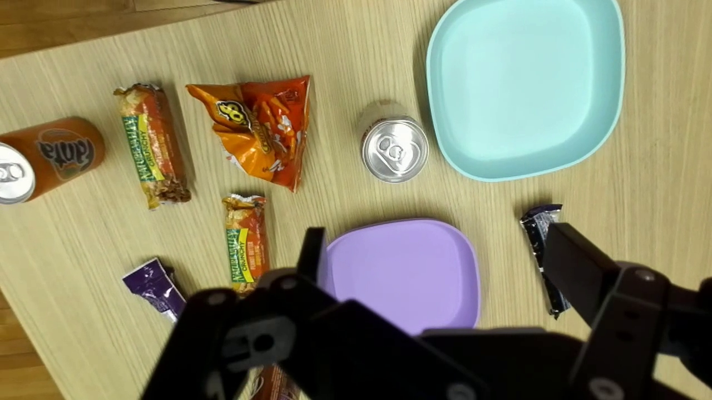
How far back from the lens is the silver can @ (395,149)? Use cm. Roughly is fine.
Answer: It's about 33 centimeters away.
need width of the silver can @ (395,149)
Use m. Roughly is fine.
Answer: Somewhere near 0.05 meters.
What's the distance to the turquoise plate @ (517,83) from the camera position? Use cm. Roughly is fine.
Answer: About 42 centimeters from the camera.
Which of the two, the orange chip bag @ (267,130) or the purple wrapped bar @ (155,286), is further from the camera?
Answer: That would be the purple wrapped bar.
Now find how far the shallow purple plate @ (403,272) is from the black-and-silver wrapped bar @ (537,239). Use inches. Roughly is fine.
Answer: Roughly 6 inches.
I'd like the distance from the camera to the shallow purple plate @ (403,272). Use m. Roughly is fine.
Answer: Somewhere near 0.49 meters.
